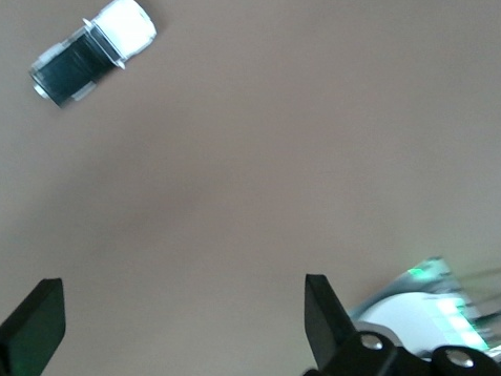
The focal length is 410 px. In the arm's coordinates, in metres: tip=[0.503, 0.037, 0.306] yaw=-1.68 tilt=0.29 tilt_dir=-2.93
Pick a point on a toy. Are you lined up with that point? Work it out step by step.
Toy: pixel (94, 65)
Where the gripper would land: (175, 88)
Gap right in the picture ≈ -0.079 m
Gap up in the picture ≈ 0.038 m
Picture right, in the arm's axes = (cos(yaw), sin(yaw)) = (cos(-1.68), sin(-1.68)) = (-0.109, -0.994)
Picture up, in the arm's axes = (-sin(yaw), cos(yaw)) = (0.994, -0.109)
Move = gap right * picture right + gap up * picture up = -0.079 * (-0.109, -0.994) + 0.038 * (0.994, -0.109) = (0.046, 0.074) m
Goal = tip + move = (0.503, 0.037) + (0.046, 0.074) = (0.549, 0.111) m
Distance to move = sqrt(0.046^2 + 0.074^2) = 0.087 m
Lined up (within 0.02 m)? 0.087 >= 0.02, so no
